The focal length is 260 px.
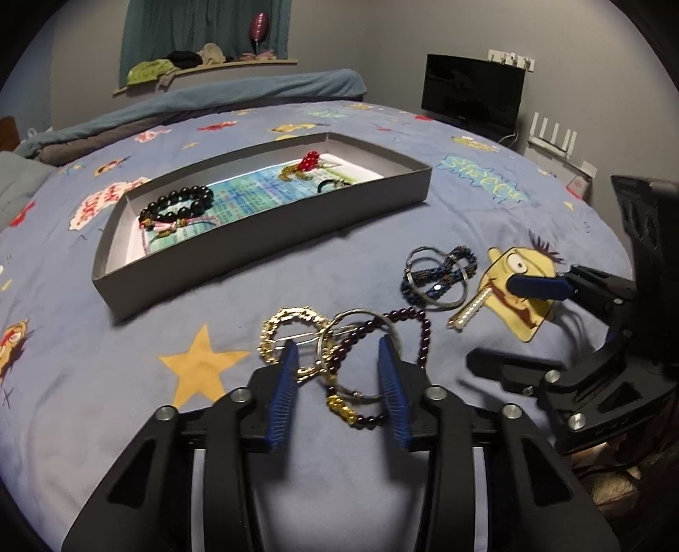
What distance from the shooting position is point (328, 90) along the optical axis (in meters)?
1.027

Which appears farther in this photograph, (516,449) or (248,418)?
(248,418)

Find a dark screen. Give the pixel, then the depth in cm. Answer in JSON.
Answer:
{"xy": [471, 95], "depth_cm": 112.6}

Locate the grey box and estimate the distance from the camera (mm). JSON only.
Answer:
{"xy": [263, 229], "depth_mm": 161}

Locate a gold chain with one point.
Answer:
[293,316]

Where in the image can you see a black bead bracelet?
(178, 206)

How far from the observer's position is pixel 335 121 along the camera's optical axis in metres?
0.606

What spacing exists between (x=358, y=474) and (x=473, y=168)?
44.6 centimetres

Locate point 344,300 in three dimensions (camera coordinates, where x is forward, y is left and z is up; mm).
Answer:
(155, -3, -12)

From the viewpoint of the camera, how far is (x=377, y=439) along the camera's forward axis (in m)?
0.106

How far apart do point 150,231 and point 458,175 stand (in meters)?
0.403

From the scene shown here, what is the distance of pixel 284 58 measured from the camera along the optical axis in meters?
1.658

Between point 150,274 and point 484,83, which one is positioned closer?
point 150,274

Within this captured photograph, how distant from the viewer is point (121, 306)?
0.124 meters

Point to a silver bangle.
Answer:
(360, 314)

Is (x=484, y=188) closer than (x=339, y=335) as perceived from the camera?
No

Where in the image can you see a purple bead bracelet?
(424,335)

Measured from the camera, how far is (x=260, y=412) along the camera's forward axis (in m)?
0.071

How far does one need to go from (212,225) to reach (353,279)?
0.140 m

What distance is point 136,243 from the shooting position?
194 millimetres

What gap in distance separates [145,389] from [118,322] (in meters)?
0.060

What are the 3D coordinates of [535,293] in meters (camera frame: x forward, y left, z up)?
(0.165, -0.156, -0.010)

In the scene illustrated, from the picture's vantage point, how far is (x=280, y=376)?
0.092m
